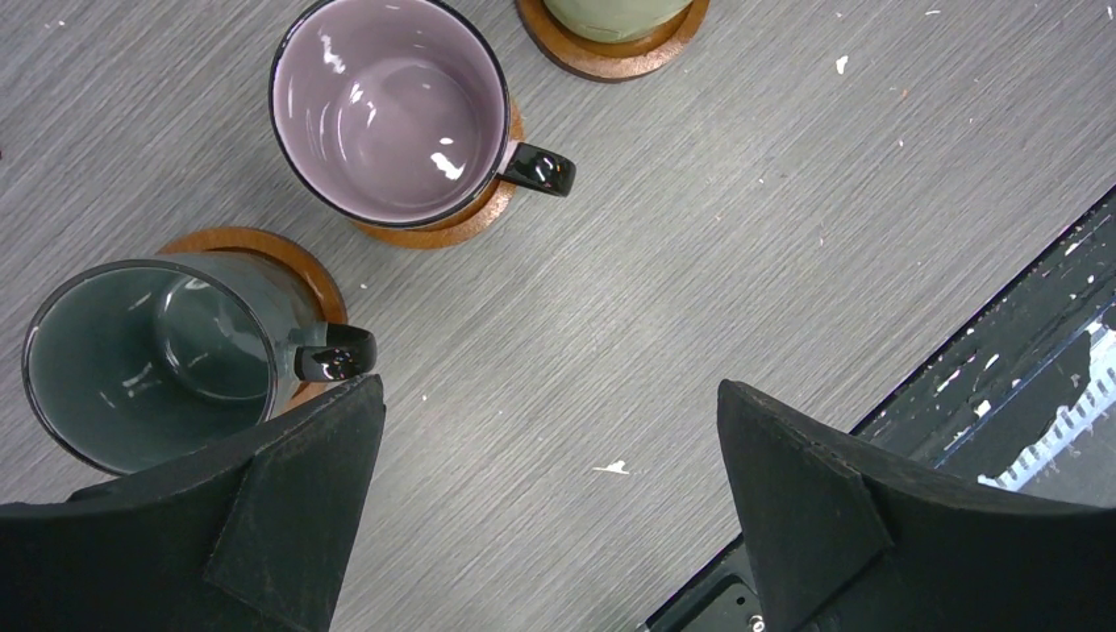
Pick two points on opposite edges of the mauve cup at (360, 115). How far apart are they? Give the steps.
Actual size ≈ 8.8 cm
Edge pixels: (276, 134), (505, 84)
Apparent size = √((505 - 276)² + (134 - 84)²) = 234 px
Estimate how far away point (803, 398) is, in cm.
37.3
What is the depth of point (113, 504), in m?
0.064
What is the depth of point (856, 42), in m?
0.335
